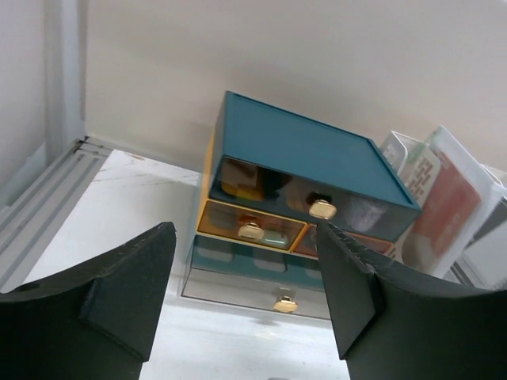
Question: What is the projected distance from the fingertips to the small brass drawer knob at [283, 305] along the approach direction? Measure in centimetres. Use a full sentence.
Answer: The gripper's remaining advance to be level with the small brass drawer knob at [283, 305] is 8.9 cm.

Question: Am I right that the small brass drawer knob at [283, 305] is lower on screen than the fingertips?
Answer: Yes.

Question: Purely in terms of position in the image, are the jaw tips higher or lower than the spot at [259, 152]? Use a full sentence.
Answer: The jaw tips are lower in the image.

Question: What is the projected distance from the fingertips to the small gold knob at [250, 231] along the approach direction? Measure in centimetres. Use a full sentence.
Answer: The gripper's remaining advance to be level with the small gold knob at [250, 231] is 17.3 cm.

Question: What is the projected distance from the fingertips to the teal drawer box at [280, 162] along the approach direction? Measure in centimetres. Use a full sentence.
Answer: The gripper's remaining advance to be level with the teal drawer box at [280, 162] is 23.1 cm.

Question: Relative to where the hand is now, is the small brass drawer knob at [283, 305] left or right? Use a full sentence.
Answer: With respect to the fingers, the small brass drawer knob at [283, 305] is located on the right.

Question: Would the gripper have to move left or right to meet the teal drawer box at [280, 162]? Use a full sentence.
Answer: To bring the tool in line with the teal drawer box at [280, 162], nudge it right.

